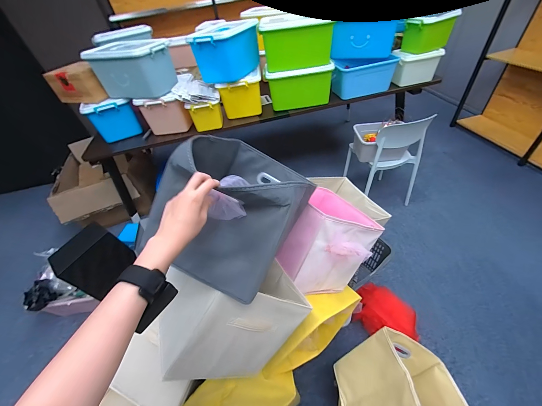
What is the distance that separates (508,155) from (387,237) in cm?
143.9

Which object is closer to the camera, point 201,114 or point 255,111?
point 201,114

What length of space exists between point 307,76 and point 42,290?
1.99m

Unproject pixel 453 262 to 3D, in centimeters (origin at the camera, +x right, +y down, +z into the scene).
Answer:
(111.8, 36.5, 144.5)

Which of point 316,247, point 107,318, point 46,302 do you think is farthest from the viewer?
point 46,302

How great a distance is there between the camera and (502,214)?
171.8cm

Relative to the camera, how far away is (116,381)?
2.176ft

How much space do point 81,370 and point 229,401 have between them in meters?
0.68

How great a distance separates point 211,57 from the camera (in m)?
1.23

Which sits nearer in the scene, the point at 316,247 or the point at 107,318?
the point at 107,318

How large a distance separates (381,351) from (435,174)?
1797mm

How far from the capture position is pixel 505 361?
107.5 cm

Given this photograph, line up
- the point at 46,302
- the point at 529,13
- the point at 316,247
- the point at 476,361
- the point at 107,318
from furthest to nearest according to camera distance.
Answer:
the point at 529,13, the point at 46,302, the point at 476,361, the point at 316,247, the point at 107,318

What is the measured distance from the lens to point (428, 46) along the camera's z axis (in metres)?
1.40

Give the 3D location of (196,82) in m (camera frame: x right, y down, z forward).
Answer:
(-0.452, -0.734, 1.432)

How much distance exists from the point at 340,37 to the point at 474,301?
5.541ft

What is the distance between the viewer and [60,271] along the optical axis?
113.0 cm

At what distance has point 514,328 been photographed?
1.18 meters

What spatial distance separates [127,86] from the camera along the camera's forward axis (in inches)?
50.81

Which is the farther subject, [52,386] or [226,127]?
[226,127]

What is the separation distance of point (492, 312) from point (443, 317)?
0.27m

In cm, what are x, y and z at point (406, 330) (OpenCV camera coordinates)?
(65.3, 61.4, 113.3)

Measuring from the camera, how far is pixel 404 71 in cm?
147.0
